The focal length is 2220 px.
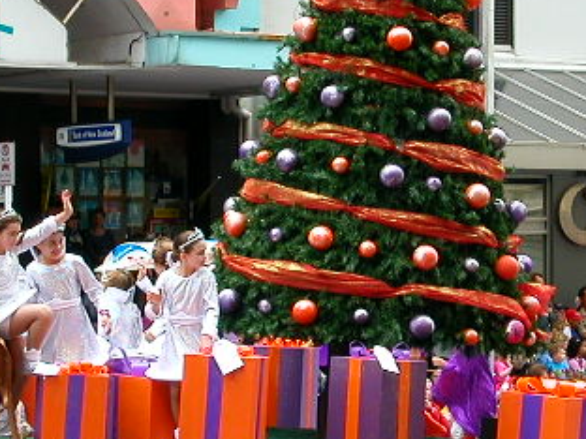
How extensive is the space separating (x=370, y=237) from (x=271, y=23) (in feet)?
53.3

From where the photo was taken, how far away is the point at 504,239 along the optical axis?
14.7m

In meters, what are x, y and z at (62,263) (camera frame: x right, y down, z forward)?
(-1.50, 0.29, 14.51)

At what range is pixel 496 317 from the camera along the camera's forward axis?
47.8 ft

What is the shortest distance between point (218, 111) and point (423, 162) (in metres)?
15.3

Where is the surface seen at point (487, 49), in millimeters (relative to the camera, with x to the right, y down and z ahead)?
(2290, -2004, 26148)

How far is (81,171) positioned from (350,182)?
49.2ft

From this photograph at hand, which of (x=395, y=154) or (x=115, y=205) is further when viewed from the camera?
(x=115, y=205)

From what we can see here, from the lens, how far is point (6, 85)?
27.5 metres

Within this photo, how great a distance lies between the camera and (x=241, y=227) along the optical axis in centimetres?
1476

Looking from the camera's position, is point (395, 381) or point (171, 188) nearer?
point (395, 381)

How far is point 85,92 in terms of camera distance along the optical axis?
1121 inches

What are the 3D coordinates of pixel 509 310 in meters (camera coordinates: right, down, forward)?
(1.41, 0.59, 14.43)

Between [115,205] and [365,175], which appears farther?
[115,205]

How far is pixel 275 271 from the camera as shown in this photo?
46.8 ft

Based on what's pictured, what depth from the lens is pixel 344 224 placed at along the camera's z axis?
46.7 feet

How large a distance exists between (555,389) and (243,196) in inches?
97.6

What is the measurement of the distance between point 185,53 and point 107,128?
1.42 metres

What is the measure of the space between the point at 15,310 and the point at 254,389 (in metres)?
1.61

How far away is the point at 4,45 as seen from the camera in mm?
23633

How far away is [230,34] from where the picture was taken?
2570 centimetres
